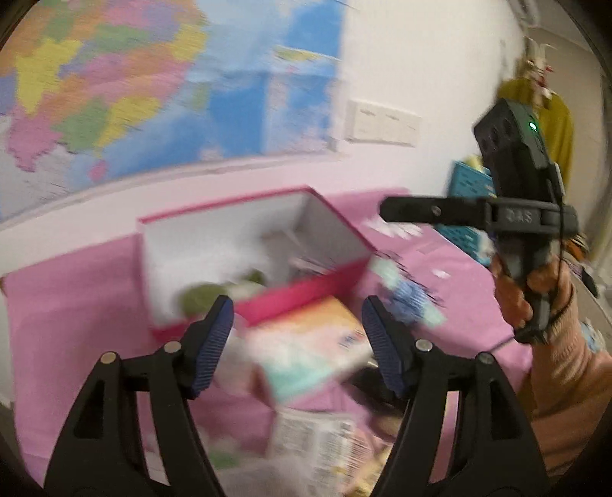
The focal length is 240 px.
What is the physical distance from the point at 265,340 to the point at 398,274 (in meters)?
0.284

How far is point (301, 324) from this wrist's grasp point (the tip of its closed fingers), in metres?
0.126

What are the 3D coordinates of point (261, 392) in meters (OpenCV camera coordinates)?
(-0.040, 0.170, 0.221)

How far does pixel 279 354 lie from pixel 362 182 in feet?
1.455

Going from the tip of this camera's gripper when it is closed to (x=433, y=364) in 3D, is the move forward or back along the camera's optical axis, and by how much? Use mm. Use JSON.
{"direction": "back", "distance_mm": 70}

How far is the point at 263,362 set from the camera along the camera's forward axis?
0.202 m

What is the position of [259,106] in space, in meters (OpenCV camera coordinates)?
(-0.059, -0.208, 0.319)

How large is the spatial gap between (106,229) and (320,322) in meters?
0.358

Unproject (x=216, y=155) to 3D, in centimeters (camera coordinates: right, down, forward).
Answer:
(-12.5, -13.3, 33.4)

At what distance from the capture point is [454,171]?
735 mm

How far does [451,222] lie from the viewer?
0.402 ft

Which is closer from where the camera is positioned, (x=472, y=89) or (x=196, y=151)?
(x=196, y=151)

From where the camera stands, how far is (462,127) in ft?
2.058

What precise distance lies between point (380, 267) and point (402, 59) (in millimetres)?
463

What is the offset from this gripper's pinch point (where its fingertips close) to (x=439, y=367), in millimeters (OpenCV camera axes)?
(47, 7, -72)

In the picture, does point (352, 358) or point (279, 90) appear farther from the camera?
point (279, 90)

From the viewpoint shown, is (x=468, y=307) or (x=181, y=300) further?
(x=468, y=307)

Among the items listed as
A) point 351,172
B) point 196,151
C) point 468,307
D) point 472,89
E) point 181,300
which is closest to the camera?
point 181,300

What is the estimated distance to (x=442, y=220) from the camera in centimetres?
12.7

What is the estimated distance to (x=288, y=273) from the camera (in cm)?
37.1

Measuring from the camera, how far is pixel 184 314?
23.6 cm

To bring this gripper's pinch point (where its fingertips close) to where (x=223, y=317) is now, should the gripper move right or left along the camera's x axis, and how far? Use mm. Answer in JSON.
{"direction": "left", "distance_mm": 34}

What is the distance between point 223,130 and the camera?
317 mm

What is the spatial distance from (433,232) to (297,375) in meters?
0.506

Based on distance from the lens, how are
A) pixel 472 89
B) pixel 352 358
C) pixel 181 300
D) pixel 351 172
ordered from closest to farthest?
pixel 352 358
pixel 181 300
pixel 351 172
pixel 472 89

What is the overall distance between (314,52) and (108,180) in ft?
1.258

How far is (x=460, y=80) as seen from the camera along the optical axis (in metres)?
0.492
